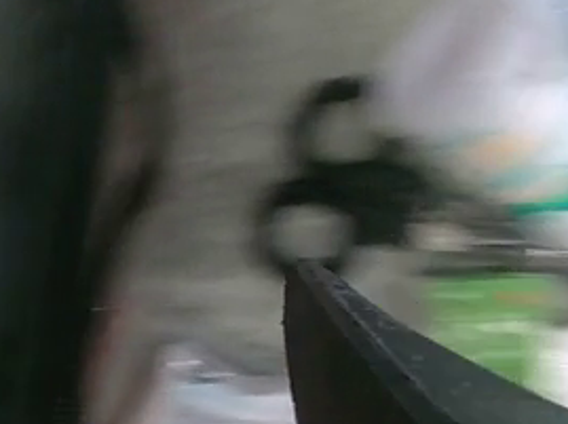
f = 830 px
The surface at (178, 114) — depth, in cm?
Around 22.7 cm.
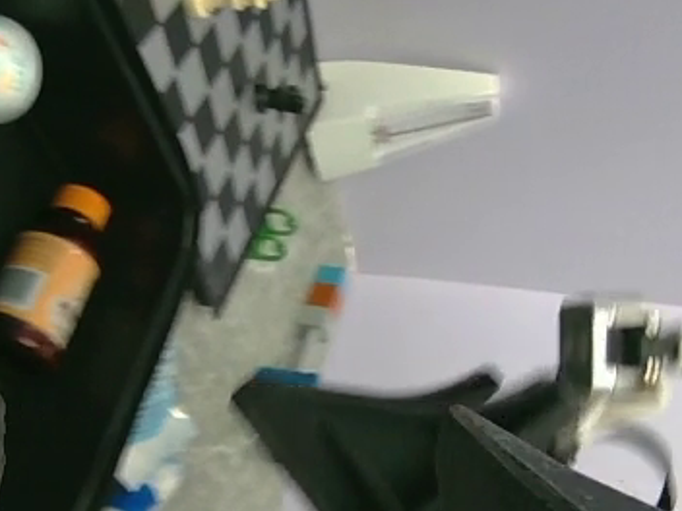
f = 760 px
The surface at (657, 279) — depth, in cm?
Around 98.5 cm.
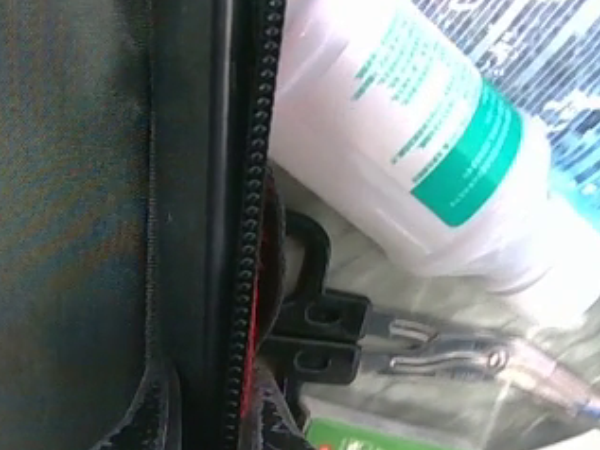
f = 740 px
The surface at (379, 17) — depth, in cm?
Around 14.9 cm.
